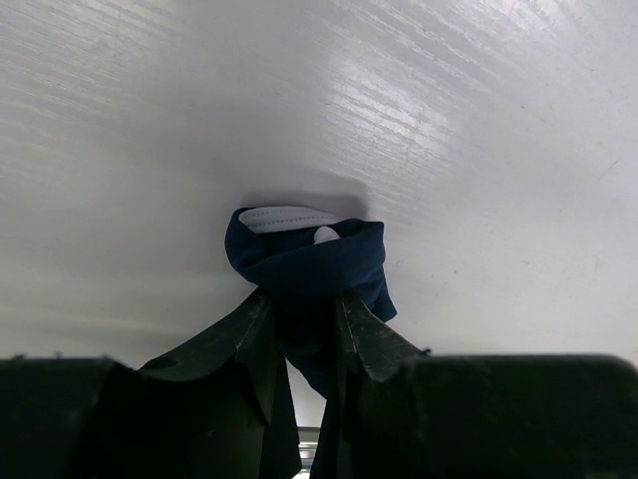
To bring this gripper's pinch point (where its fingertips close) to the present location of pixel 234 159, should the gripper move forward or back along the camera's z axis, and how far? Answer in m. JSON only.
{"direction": "back", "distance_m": 0.029}

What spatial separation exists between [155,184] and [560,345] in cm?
27.2

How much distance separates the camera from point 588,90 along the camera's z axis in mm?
119

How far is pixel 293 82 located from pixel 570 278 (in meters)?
0.178

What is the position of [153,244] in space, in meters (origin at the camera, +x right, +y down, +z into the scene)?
(-0.062, 0.000, 0.142)

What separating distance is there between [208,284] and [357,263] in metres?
0.066

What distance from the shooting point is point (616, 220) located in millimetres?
169

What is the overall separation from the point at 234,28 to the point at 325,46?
2.3 cm

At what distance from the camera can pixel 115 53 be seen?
0.093 meters

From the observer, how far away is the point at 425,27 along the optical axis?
0.099m

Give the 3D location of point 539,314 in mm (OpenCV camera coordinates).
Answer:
(127, 41, 225)

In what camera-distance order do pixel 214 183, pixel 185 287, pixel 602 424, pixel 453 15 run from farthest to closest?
1. pixel 185 287
2. pixel 214 183
3. pixel 453 15
4. pixel 602 424

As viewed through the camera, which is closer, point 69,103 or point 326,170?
point 69,103

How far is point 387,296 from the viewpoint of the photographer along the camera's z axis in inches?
6.61

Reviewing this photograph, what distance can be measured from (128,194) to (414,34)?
9.7 cm

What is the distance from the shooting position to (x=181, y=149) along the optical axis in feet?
0.377

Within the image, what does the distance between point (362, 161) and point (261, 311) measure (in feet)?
0.190

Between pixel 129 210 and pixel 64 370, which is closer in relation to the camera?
pixel 64 370

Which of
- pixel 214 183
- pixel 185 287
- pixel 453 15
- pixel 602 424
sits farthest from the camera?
pixel 185 287

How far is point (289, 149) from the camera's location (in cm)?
12.0

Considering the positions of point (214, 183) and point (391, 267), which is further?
point (391, 267)

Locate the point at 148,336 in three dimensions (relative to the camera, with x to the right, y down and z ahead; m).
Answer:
(-0.084, 0.044, 0.186)

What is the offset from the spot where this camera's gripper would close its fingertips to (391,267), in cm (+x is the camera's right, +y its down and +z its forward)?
(3.6, -0.6, 2.3)

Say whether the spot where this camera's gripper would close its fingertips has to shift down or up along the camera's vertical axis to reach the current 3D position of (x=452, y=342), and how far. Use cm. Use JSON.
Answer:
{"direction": "down", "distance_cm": 4.3}

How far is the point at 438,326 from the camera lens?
0.718 ft

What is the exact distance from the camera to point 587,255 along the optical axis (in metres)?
0.187

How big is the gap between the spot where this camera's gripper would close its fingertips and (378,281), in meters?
0.029
